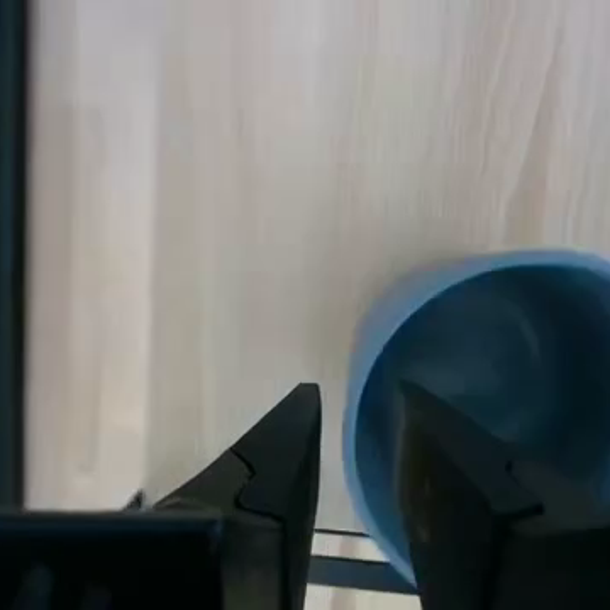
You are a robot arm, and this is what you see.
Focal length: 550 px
Q: how far are the fingertips from the mug at column 551, row 344? No need to be exact. -> The gap is 113 mm.
